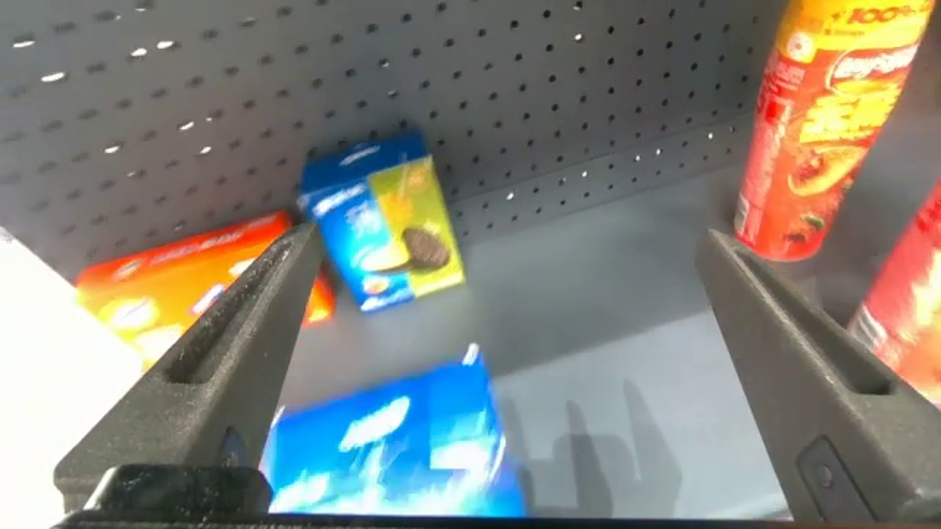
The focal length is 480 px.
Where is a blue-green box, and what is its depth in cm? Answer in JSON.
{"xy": [385, 221], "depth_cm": 37.5}
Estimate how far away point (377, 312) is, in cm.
43.6
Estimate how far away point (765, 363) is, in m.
0.10
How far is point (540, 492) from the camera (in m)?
0.30
